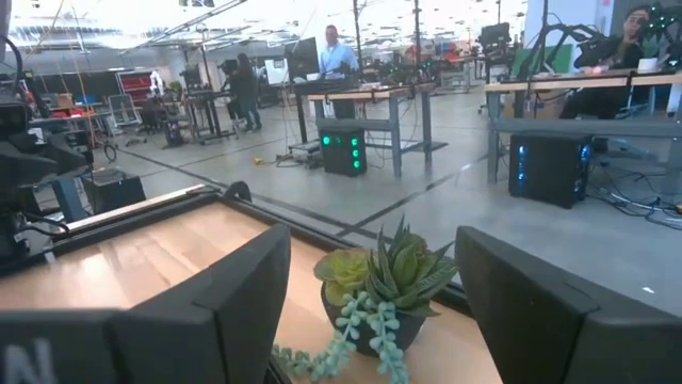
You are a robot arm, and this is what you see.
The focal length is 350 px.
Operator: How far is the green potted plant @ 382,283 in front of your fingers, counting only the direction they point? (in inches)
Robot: 5.5
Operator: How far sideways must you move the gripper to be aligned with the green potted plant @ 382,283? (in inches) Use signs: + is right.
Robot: 0.9
